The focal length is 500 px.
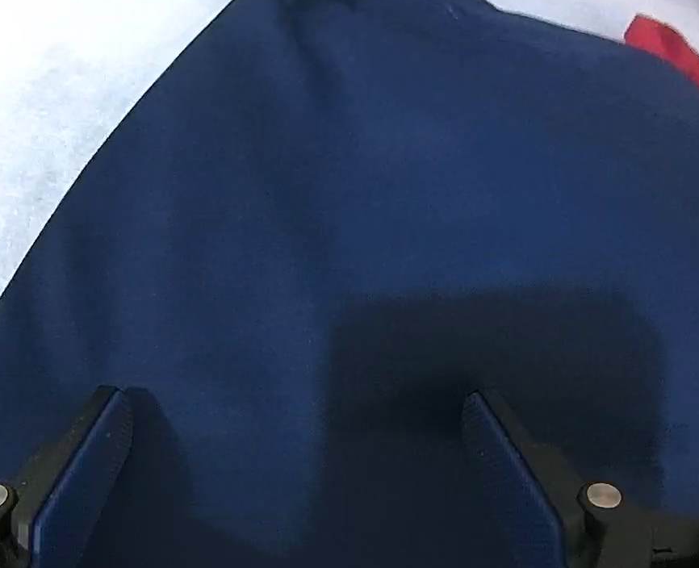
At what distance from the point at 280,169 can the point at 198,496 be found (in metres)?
0.09

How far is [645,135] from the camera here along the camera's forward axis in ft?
0.57

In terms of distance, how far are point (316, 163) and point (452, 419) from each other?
0.268ft

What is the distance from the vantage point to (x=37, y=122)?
173 mm

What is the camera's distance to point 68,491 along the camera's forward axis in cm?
7.1

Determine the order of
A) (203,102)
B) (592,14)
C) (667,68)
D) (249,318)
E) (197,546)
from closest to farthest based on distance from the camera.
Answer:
(197,546)
(249,318)
(203,102)
(667,68)
(592,14)

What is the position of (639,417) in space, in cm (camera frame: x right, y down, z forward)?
(8.5, 3.9, 12.4)

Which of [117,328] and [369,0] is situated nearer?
[117,328]

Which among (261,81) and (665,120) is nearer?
(261,81)

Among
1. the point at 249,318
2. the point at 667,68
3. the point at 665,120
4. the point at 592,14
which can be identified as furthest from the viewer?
the point at 592,14

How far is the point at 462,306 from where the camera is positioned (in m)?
0.13

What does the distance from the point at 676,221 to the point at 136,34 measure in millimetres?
247

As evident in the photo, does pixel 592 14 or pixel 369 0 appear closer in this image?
pixel 369 0

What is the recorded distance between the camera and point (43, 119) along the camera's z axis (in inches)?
6.83

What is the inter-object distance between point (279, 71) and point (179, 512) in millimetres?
136

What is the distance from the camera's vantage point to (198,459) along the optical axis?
0.352 ft

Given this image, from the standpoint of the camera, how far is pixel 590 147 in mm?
160

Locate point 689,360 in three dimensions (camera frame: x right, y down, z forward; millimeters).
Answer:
(109, 25, 130)

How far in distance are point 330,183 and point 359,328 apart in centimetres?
4.4

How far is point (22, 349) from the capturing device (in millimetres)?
109

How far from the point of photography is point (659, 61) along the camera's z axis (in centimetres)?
21.0

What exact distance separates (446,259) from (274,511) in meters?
0.08

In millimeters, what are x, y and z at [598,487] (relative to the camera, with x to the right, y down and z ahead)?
(45, 36, 76)
